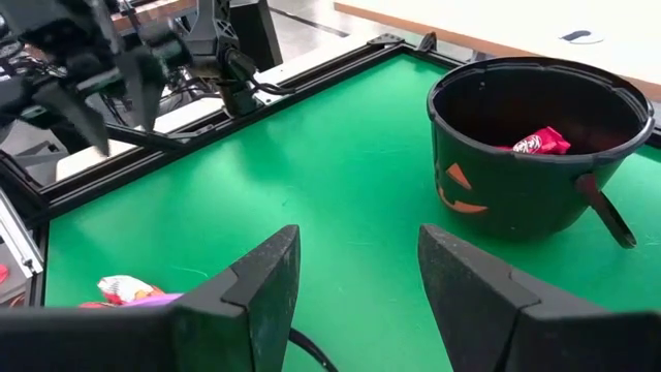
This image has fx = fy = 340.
How far across, left or right, is the red candy from the jaws (centimeters)? Digits only. Use signs: + is left. Answer: -22.9
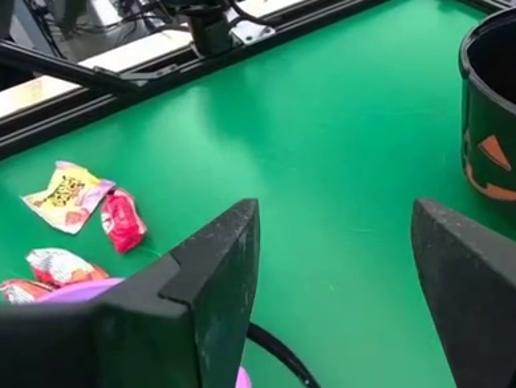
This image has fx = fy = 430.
How far across, left or right, is the yellow candy packet from the jaws (centimeters)? Digits only. Use signs: + is left. Answer: 26.0
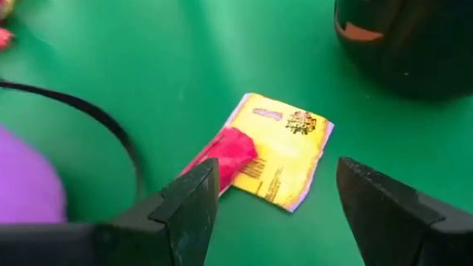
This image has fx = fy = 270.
How far across, left or right, is the red candy at pixel 230,148 from the jaws (centimeters)? Digits only. Count left as positive. Answer: 2.6
